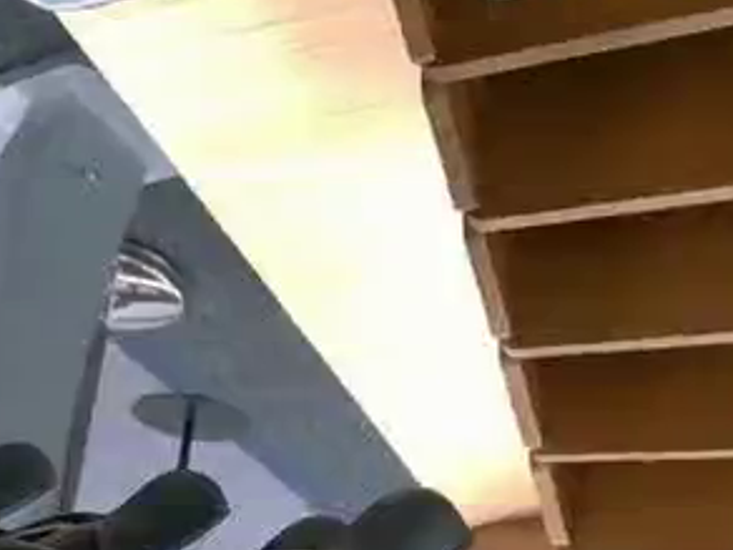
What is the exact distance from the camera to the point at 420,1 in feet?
0.479

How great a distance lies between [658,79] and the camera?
16.8cm

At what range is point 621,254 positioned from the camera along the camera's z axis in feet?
0.610

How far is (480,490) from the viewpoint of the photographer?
60.0 centimetres

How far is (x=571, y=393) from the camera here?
0.688 feet

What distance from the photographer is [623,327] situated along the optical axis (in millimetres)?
177

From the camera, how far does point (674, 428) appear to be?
201 millimetres

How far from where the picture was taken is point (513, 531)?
0.645 metres

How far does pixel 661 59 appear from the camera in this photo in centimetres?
17.1
